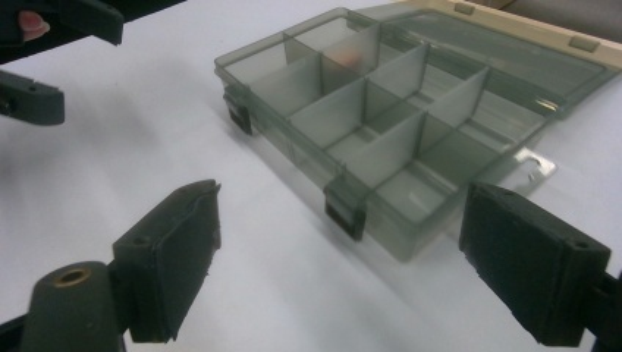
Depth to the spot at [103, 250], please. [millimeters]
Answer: 190 mm
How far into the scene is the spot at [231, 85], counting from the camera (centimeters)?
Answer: 23 cm
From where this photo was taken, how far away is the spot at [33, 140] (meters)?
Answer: 0.26 m
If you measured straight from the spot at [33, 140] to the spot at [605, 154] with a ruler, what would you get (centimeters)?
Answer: 43 cm
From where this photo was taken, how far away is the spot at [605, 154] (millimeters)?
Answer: 205 mm
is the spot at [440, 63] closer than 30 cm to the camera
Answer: Yes
